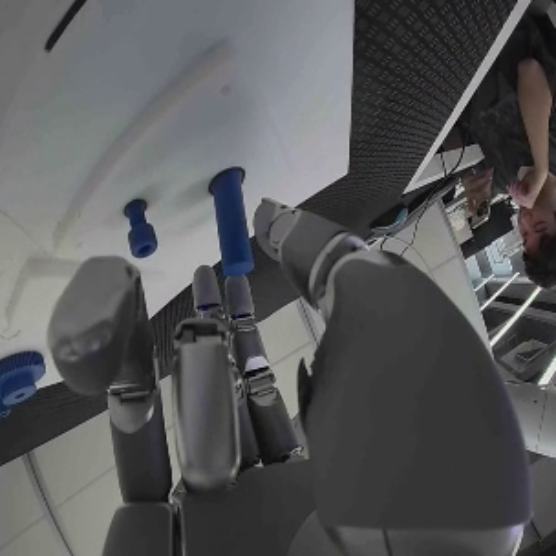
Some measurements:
Depth reading at the surface at [337, 44]?
=> The camera is 9.4 centimeters from the surface at [337, 44].
What's the z-distance of the surface at [139, 152] from the camera?
=> I'd estimate 9.0 centimeters.
the surface at [99, 249] or the surface at [408, 125] nearer to camera
=> I'd say the surface at [99, 249].
Which is at a greater distance from the camera, the surface at [320, 64] or the surface at [416, 185]?
=> That's the surface at [416, 185].
Report the depth value at the surface at [447, 163].
=> Approximately 46.8 centimeters.
